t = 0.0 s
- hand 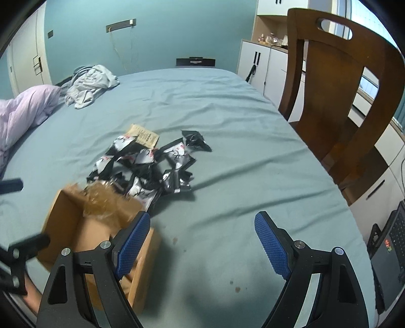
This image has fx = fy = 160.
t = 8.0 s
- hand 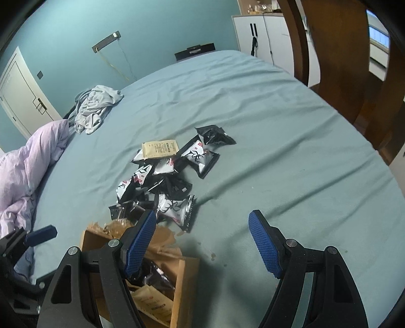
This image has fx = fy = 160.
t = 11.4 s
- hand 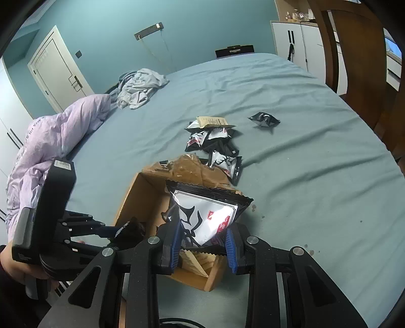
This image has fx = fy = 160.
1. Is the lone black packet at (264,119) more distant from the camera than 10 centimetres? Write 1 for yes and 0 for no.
1
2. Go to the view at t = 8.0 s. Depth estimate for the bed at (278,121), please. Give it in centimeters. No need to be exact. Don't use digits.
thirty centimetres
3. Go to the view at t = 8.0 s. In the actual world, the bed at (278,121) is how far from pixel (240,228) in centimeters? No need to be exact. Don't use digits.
twenty-four centimetres
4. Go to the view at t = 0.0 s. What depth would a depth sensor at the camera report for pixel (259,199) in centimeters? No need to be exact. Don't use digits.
twenty-eight centimetres
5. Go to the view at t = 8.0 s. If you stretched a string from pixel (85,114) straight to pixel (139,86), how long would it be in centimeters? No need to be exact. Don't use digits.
thirty-two centimetres
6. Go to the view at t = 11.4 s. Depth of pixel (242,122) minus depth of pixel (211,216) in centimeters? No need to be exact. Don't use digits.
twenty-seven centimetres
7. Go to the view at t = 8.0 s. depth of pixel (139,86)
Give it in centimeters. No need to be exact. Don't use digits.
sixty-seven centimetres
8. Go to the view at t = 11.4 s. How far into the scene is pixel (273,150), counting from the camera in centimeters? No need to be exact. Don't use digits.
twenty-nine centimetres
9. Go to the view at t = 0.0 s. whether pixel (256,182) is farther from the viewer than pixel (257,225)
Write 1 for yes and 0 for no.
1
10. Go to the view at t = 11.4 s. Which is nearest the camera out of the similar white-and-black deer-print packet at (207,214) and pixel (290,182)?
the similar white-and-black deer-print packet at (207,214)
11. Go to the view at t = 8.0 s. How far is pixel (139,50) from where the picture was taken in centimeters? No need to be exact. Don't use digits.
one hundred seventeen centimetres
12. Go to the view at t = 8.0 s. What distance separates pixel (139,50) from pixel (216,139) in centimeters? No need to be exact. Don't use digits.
one hundred sixty-five centimetres
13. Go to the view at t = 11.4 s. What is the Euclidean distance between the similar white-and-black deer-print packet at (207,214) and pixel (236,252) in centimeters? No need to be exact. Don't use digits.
four centimetres
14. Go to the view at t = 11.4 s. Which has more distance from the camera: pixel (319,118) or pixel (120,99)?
pixel (120,99)
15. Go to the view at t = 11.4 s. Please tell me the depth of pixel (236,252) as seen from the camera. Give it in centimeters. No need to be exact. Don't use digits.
seven centimetres
